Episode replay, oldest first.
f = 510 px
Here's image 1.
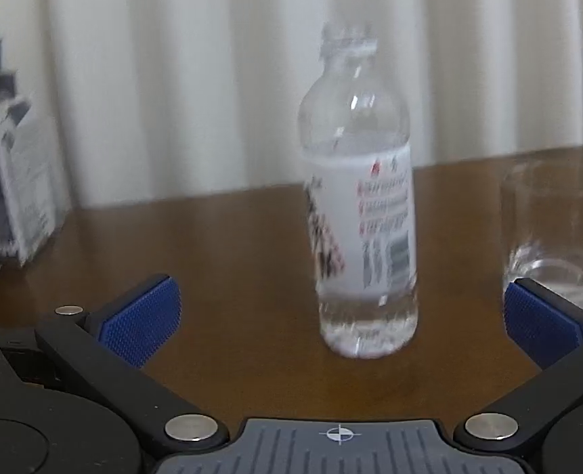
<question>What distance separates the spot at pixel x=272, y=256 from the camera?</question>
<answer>It's about 17.2 inches away.</answer>
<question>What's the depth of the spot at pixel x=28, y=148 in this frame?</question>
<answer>18.0 inches from the camera.</answer>
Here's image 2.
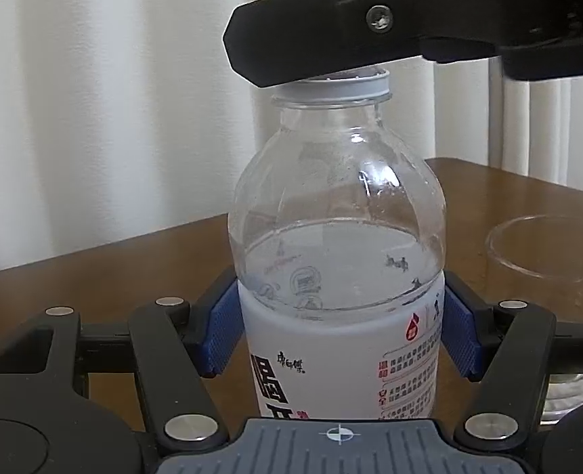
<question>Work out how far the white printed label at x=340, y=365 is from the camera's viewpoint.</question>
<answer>I'd estimate 4.5 inches.</answer>
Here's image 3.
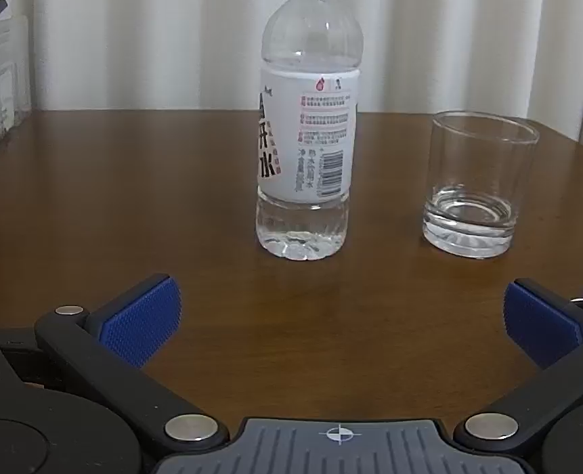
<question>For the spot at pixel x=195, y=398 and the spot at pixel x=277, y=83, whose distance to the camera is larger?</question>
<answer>Probably the spot at pixel x=277, y=83.</answer>
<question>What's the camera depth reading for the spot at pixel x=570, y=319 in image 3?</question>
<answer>3.8 inches from the camera.</answer>
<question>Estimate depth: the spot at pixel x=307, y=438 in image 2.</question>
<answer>The depth is 2.5 inches.</answer>
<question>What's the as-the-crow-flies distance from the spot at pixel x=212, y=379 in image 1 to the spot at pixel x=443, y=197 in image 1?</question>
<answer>About 13.6 inches apart.</answer>
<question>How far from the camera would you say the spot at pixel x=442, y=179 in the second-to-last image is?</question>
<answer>Close to 23.0 inches.</answer>
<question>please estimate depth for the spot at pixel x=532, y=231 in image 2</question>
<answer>16.4 inches from the camera.</answer>
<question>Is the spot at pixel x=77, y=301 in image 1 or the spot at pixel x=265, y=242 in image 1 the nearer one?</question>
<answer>The spot at pixel x=77, y=301 in image 1 is the nearer one.</answer>
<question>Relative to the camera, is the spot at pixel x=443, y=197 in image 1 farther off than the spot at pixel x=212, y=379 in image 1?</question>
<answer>Yep</answer>
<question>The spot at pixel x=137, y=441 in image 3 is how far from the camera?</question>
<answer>Somewhere near 2.5 inches.</answer>
